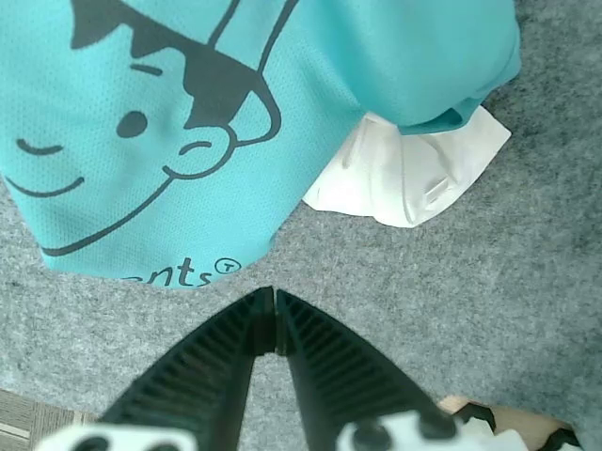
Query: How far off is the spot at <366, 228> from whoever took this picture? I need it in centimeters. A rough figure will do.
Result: 23
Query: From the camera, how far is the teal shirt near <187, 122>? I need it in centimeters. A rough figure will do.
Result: 14
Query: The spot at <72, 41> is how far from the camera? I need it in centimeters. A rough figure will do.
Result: 10
